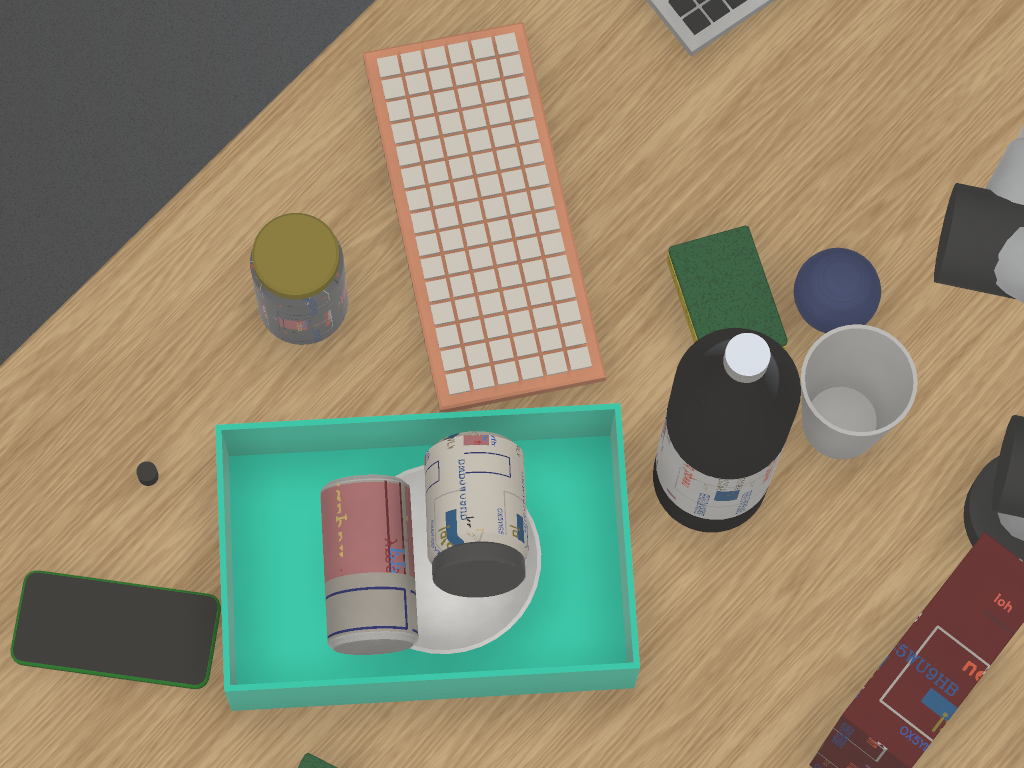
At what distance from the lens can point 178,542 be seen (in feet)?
7.47

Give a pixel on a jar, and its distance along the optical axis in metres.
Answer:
(299,278), 2.212 metres

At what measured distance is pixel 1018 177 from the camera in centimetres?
211.6

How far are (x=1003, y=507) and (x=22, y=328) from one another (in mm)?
1473

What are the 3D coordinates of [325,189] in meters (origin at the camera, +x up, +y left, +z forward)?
(0.152, 0.146, 2.361)

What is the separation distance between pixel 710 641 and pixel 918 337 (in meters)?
0.29

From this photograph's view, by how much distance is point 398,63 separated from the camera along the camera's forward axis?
93.61 inches

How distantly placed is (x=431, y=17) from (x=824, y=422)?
0.48 meters

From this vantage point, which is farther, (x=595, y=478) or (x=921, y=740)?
(x=595, y=478)

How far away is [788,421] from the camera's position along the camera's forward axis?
2066 mm

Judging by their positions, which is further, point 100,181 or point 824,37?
point 100,181

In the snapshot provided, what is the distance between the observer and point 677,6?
2.39m

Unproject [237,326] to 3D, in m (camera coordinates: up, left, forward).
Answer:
(0.044, 0.212, 2.327)

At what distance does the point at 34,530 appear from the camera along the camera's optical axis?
7.471 feet

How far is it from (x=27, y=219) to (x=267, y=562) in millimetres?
1185

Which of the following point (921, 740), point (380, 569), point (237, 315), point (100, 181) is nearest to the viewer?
point (921, 740)

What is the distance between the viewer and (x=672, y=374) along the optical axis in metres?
2.32

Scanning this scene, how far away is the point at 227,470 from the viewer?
2.27 m
